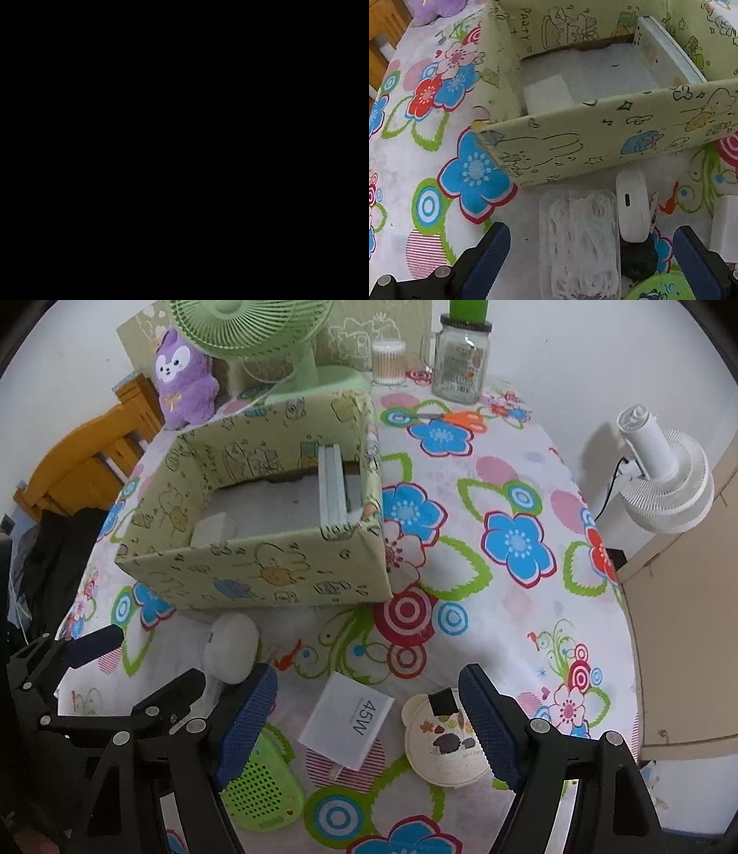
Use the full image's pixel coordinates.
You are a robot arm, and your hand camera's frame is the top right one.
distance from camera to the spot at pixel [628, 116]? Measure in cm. 11.1 cm
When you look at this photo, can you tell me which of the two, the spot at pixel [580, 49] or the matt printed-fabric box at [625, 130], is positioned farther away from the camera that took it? the spot at pixel [580, 49]
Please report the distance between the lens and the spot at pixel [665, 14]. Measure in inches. 8.0 in
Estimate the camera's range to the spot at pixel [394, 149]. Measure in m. 0.242 m
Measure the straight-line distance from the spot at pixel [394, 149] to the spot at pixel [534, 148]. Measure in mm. 227 mm
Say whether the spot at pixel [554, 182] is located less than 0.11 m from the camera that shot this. nope
